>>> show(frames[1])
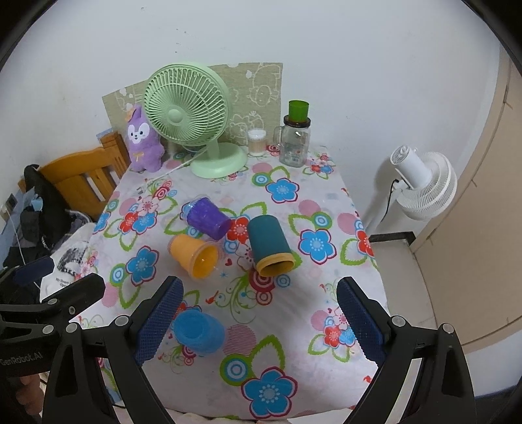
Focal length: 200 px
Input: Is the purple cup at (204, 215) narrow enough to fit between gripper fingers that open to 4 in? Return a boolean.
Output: True
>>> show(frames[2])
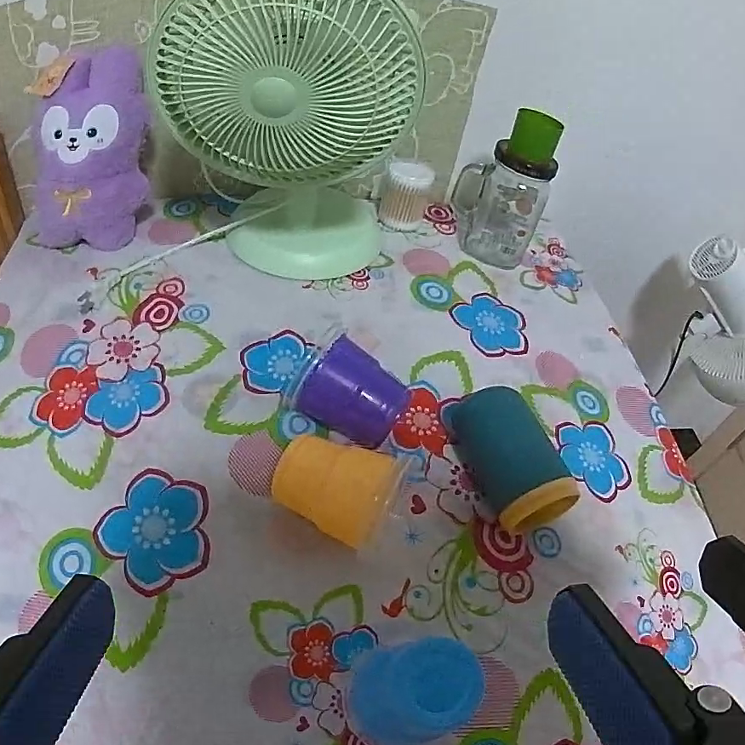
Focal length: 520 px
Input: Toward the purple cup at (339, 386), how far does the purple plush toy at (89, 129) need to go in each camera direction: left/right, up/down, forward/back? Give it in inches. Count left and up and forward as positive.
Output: [-9.9, -10.8, -2.1]
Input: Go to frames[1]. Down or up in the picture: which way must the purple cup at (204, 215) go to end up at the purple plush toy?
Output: up
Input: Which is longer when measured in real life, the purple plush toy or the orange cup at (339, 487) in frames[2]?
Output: purple plush toy
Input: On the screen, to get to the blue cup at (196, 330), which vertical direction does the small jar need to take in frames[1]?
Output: down
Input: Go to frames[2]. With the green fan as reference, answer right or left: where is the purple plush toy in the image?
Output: left
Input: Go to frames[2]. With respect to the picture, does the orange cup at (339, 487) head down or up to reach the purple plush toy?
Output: up
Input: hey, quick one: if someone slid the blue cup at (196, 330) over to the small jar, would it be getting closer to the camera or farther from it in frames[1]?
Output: farther
